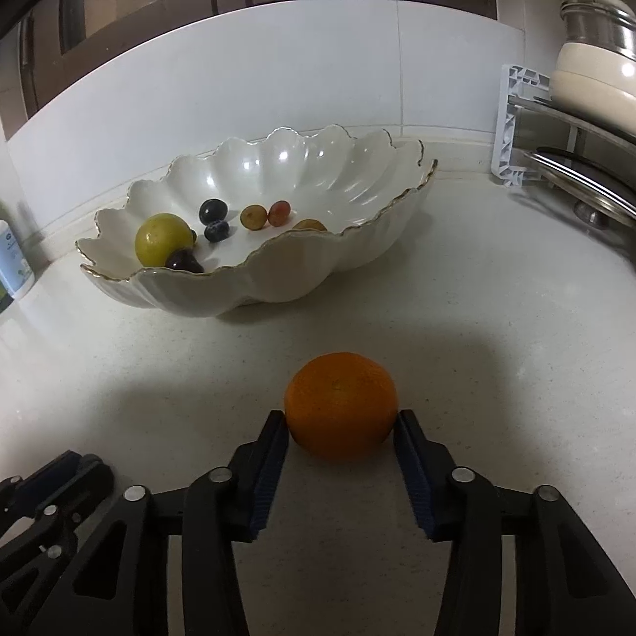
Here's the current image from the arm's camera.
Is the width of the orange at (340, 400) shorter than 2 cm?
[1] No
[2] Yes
1
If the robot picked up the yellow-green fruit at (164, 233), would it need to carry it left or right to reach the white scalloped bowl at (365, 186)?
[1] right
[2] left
1
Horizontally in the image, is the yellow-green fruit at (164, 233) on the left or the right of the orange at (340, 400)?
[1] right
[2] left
2
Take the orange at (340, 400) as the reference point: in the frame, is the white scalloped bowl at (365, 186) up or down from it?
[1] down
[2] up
2
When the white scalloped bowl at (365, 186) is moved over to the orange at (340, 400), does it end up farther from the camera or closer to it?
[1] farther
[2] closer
2
